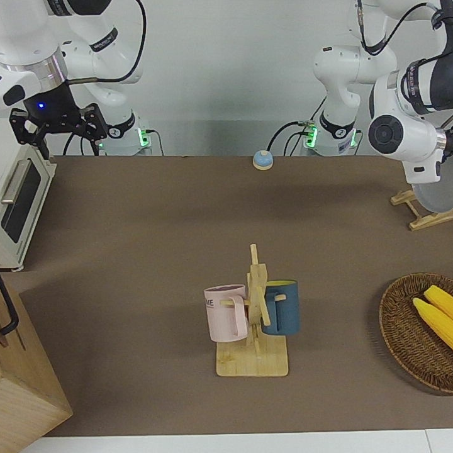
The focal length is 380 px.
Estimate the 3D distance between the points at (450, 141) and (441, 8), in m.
0.266
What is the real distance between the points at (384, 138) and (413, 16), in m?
0.277
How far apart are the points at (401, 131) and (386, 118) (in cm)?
3.7
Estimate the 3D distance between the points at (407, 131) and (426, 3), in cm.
25.1
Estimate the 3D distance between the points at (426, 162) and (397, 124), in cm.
15.5
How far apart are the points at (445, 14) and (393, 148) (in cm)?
25.5
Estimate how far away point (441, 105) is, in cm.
69.7
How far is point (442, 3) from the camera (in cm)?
70.4
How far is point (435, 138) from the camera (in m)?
0.771
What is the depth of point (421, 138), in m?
0.728
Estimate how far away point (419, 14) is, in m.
0.763
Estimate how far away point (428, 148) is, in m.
0.770
